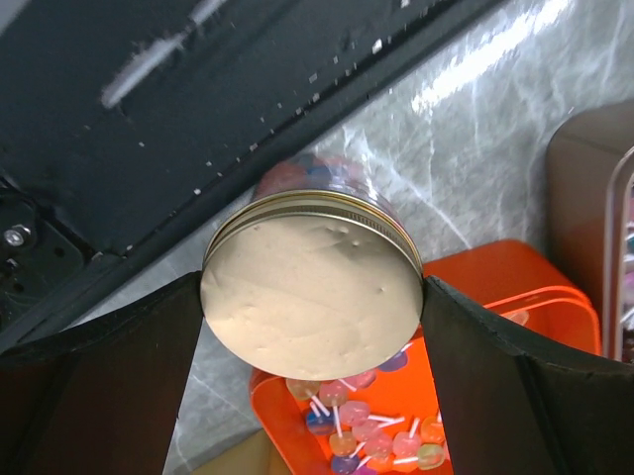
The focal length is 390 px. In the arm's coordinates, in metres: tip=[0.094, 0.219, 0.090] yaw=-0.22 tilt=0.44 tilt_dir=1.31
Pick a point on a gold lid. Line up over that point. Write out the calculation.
Gold lid: at (311, 287)
Where the gripper would land: (311, 283)
Gap right in the picture: about 0.001 m
Gap up in the picture: about 0.009 m
Picture right, in the arm's axes = (cos(yaw), sin(yaw)) = (cos(-0.22), sin(-0.22)) = (0.976, -0.218)
Picture up, in the arm's axes = (-sin(yaw), cos(yaw)) = (0.218, 0.976)
Move = gap right * picture right + gap up * picture up = 0.001 * (0.976, -0.218) + 0.009 * (0.218, 0.976) = (0.003, 0.009) m
New position = tip + move = (0.094, 0.219) + (0.003, 0.009) = (0.097, 0.228) m
Distance to move = sqrt(0.003^2 + 0.009^2) = 0.009 m
Lined up before the move (within 0.02 m)? 0.009 < 0.02, so yes
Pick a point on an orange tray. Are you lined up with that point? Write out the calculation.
Orange tray: at (562, 314)
Where the gripper would land: (311, 283)
Gap right in the picture: about 0.138 m
Gap up in the picture: about -0.051 m
Picture right, in the arm's axes = (cos(yaw), sin(yaw)) = (cos(-0.22), sin(-0.22)) = (0.976, -0.218)
Picture up, in the arm's axes = (-sin(yaw), cos(yaw)) = (0.218, 0.976)
Move = gap right * picture right + gap up * picture up = 0.138 * (0.976, -0.218) + (-0.051) * (0.218, 0.976) = (0.124, -0.080) m
New position = tip + move = (0.094, 0.219) + (0.124, -0.080) = (0.218, 0.139) m
Distance to move = sqrt(0.124^2 + (-0.080)^2) = 0.148 m
Lined up (within 0.02 m)? 0.148 >= 0.02, so no
